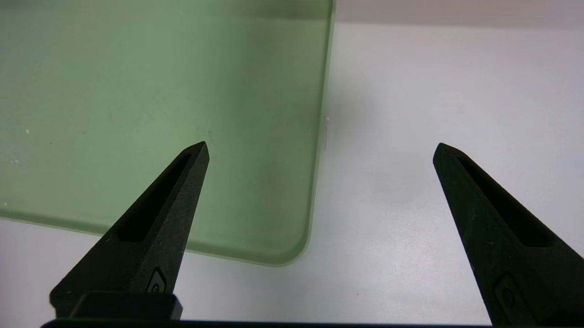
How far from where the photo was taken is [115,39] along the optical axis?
0.301 meters

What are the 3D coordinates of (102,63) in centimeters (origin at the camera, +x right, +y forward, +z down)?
(-19.8, 30.4, -10.6)

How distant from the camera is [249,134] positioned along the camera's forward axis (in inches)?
11.02

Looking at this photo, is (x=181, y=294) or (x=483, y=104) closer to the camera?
(x=483, y=104)

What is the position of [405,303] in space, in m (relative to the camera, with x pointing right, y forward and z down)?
(0.099, 0.262, 0.123)

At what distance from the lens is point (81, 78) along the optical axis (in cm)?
30.9

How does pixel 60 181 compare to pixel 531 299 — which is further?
pixel 60 181

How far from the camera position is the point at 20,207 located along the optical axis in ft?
1.069

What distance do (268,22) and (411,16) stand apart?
12.7 cm

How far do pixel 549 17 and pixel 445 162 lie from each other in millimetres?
231

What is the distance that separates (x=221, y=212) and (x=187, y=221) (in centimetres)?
19.3

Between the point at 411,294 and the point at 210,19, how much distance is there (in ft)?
1.037

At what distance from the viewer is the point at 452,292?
255 mm

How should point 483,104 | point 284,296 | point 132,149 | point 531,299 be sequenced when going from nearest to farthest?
1. point 531,299
2. point 483,104
3. point 284,296
4. point 132,149

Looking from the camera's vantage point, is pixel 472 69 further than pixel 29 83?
No

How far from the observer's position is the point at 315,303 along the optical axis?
0.276 metres

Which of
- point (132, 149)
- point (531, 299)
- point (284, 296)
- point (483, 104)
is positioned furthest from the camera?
point (132, 149)

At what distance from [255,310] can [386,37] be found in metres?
0.281

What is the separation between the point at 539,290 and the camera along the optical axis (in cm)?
6.3

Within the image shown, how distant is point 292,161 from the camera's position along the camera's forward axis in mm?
274

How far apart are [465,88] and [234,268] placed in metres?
0.265

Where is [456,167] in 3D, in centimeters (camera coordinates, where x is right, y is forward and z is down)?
(5.6, 10.1, 0.1)

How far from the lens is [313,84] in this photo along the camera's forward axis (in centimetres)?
26.9
